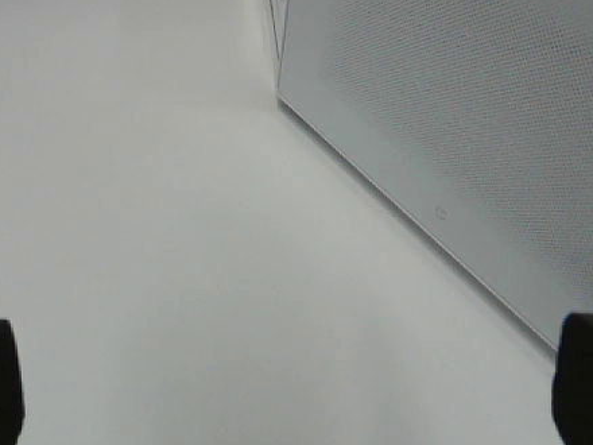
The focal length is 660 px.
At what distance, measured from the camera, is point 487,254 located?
42.1 cm

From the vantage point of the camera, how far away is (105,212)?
444mm

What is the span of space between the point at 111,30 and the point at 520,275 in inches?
15.33

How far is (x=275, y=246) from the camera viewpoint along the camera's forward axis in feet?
1.455

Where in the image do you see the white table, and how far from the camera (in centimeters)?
[130, 165], 47.3 centimeters

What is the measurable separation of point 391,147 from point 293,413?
0.600 ft

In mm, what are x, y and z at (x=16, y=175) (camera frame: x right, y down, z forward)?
(-191, -32, 455)

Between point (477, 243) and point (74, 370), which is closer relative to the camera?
point (74, 370)

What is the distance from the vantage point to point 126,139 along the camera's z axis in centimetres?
48.8

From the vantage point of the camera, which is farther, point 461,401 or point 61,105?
point 61,105

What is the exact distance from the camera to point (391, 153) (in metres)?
0.448

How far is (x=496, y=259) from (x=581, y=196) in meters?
0.084

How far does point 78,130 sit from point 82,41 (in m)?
0.108

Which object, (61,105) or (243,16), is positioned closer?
(61,105)

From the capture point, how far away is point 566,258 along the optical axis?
37.0 centimetres

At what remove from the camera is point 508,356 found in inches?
16.28

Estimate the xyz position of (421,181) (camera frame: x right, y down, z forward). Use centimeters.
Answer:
(8.2, -2.7, 43.7)

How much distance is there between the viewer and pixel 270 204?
46.6cm
